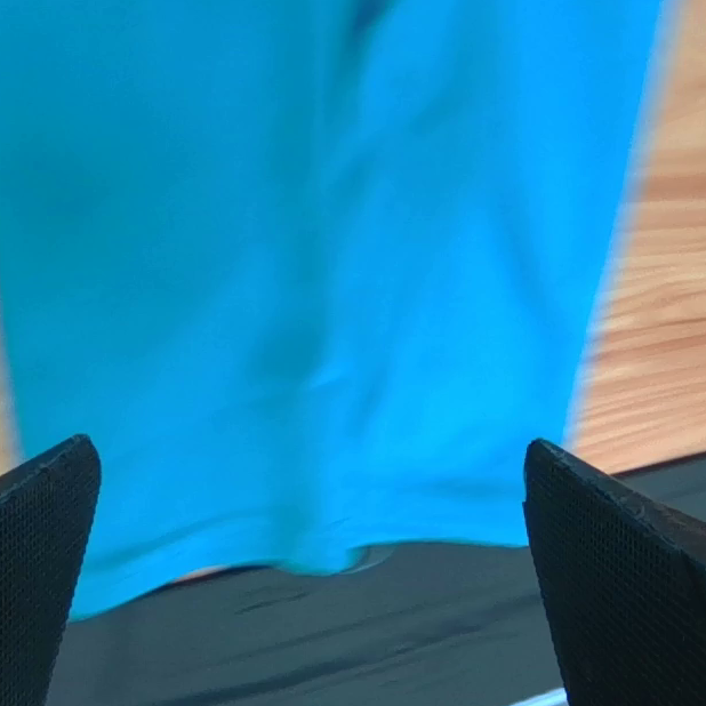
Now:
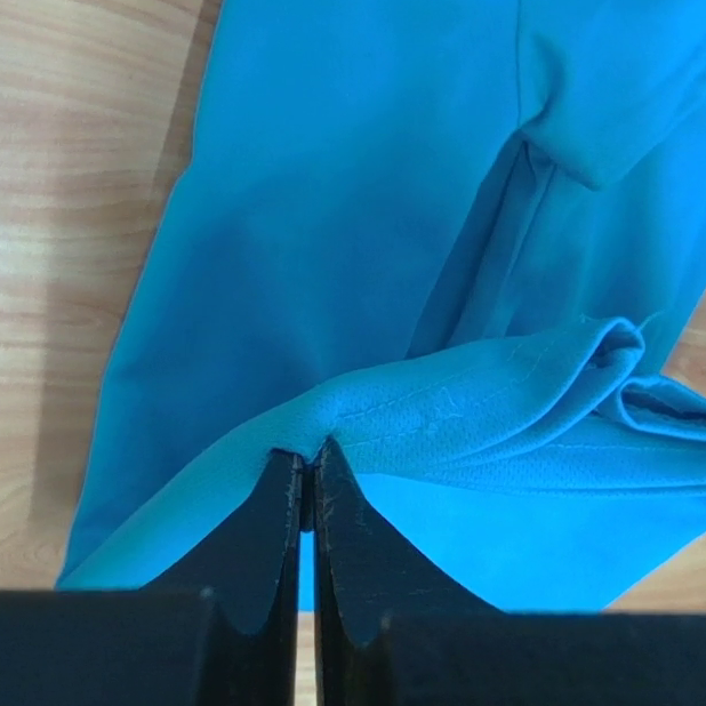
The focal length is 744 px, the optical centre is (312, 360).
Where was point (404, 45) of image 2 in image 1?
out of view
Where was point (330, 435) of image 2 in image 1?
moved
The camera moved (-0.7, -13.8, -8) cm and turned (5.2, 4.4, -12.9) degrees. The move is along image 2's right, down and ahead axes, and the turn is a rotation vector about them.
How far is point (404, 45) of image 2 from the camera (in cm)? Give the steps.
Same point in image 1: out of view, so can't triangulate
Depth ~ 21.9 cm
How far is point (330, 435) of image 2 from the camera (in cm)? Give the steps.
Same point in image 1: it moved, so can't triangulate
Depth ~ 14.6 cm
